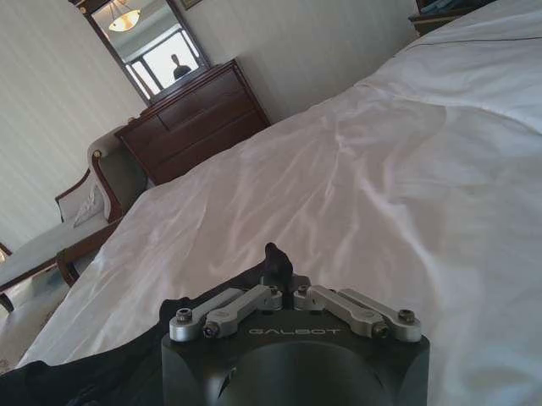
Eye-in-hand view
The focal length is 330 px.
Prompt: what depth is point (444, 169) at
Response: About 19.4 inches.

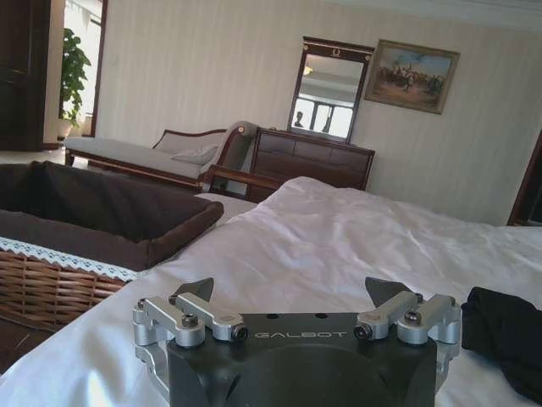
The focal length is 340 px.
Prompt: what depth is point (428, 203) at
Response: About 138.5 inches.

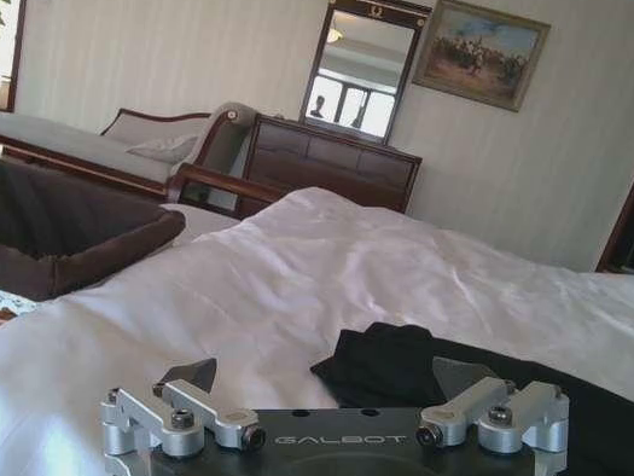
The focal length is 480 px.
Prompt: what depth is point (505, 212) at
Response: About 141.7 inches.

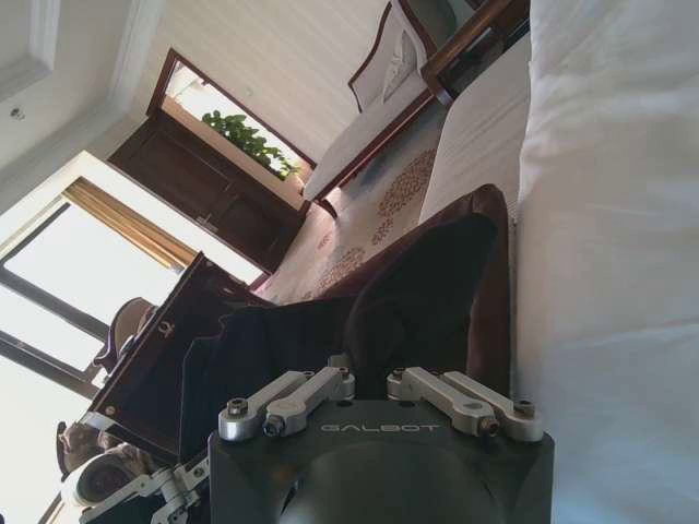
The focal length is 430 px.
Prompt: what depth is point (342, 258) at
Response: About 118.1 inches.

